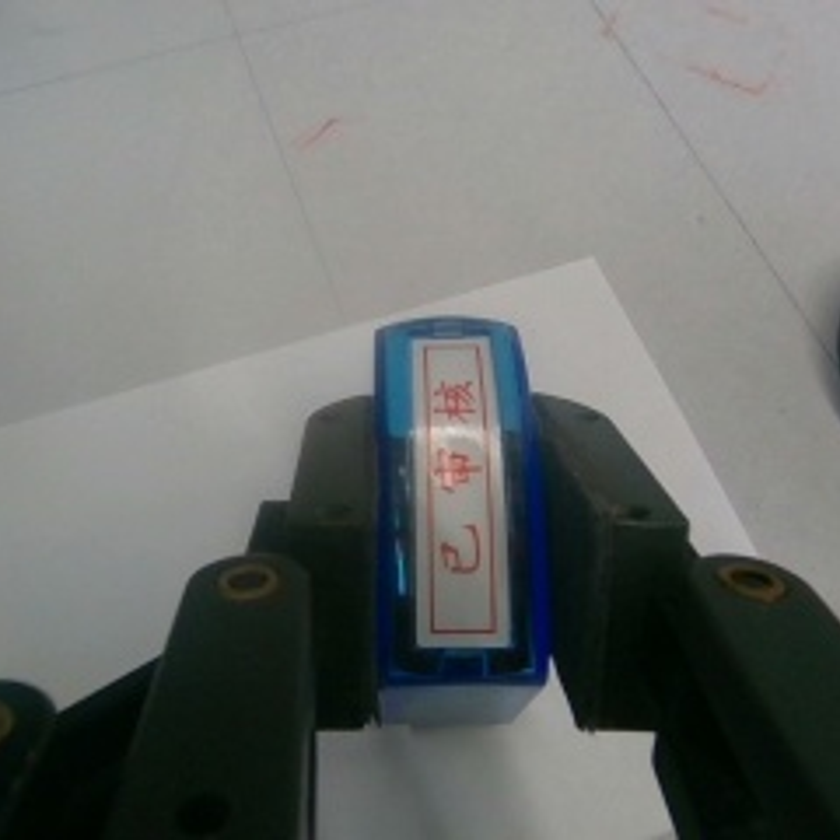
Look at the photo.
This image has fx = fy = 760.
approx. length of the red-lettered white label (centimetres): 3.7
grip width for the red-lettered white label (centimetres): 1.0
